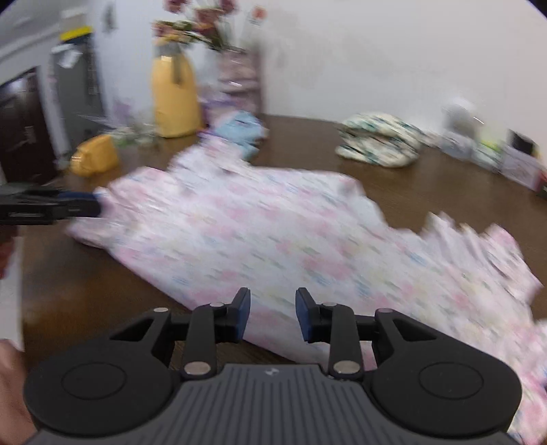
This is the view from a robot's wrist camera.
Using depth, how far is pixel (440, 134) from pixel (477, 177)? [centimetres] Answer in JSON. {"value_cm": 19.1}
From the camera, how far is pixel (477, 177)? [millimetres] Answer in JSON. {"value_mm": 357}
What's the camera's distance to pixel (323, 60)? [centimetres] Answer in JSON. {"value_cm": 60.1}
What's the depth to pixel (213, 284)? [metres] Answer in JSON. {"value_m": 0.202}
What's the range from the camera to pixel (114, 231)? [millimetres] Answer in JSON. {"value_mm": 261}
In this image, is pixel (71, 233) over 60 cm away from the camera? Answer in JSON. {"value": false}
